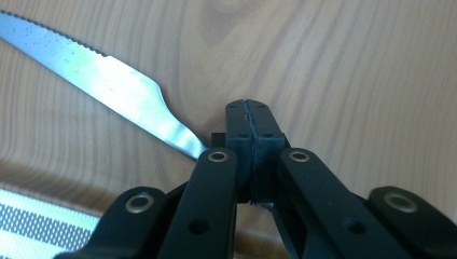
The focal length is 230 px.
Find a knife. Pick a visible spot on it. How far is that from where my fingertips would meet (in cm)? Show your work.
Where the fingertips would meet: pixel (238, 119), depth ≈ 10.8 cm
Knife: pixel (110, 81), depth ≈ 10.8 cm
Forward = object depth - fingertip depth = 10.8 - 10.8 = 0.0 cm
Right of the fingertips ≈ -5.9 cm
Down from the fingertips ≈ -1.8 cm
Total distance = √(forward² + right² + down²) = √(0.0² + (-5.9)² + (-1.8)²) = 6.2 cm
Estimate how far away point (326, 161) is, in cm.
11.2
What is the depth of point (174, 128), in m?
0.11
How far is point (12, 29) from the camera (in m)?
0.11
